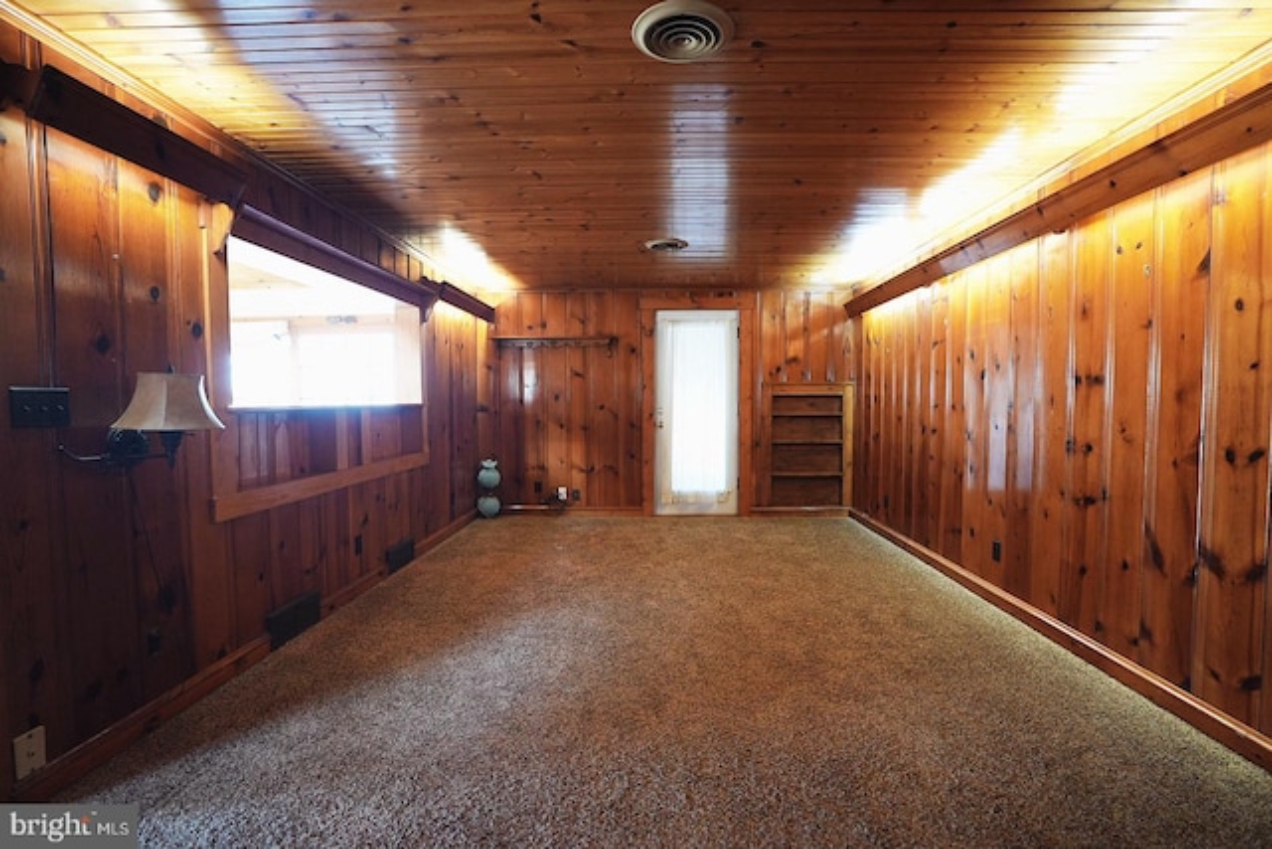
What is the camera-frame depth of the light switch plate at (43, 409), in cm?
148.8
